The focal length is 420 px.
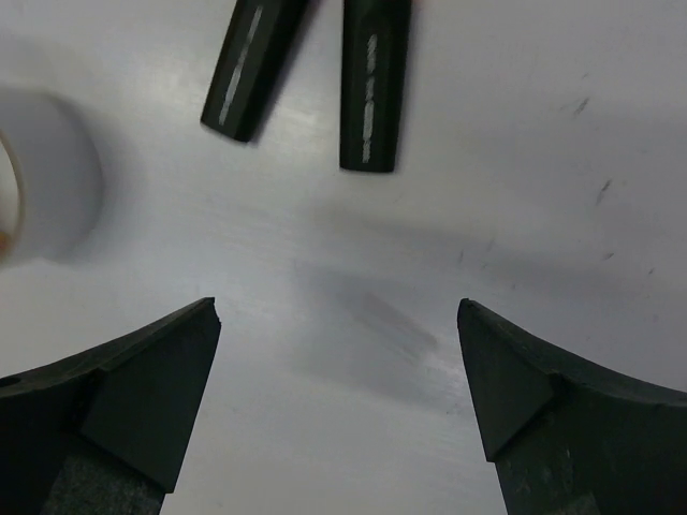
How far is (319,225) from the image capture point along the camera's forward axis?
0.665 ft

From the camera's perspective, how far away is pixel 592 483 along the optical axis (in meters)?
0.068

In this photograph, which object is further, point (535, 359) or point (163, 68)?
point (163, 68)

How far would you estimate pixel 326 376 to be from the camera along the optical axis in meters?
0.221

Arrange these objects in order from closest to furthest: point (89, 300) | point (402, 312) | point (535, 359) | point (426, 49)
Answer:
point (535, 359) < point (426, 49) < point (402, 312) < point (89, 300)

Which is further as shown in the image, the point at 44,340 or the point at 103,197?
the point at 44,340

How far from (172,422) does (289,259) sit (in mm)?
107

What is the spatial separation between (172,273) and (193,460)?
11.6 centimetres

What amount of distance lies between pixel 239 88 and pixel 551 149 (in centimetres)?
13.6

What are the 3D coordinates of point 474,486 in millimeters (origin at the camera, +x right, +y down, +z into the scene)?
(66, 125, 225)

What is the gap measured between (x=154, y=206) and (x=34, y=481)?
0.165 meters

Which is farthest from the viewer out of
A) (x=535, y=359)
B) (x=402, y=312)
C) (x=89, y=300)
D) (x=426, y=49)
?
(x=89, y=300)

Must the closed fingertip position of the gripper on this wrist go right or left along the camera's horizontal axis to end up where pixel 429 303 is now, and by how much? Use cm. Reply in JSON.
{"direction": "right", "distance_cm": 4.3}

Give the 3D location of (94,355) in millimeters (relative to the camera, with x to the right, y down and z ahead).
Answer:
(-57, 22, 92)

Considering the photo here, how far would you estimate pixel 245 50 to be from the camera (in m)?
0.174

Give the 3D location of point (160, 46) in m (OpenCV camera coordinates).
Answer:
(-0.089, -0.096, 0.193)

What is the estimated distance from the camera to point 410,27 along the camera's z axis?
17.6cm

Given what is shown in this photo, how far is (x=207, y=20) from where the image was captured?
187mm

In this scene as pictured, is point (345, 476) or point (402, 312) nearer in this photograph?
point (402, 312)

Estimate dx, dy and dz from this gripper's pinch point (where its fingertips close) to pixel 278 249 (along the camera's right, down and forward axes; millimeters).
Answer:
(-31, -22, 59)

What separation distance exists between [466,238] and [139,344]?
5.65 inches

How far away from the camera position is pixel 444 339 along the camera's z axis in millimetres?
207

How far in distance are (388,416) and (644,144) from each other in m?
0.175

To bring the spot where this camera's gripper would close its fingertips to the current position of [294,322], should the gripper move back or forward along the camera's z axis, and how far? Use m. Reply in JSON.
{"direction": "forward", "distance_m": 0.068}

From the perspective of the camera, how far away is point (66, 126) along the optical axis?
7.79 inches

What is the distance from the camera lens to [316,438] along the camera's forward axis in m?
0.232

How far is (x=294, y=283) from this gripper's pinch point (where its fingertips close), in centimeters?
6.7
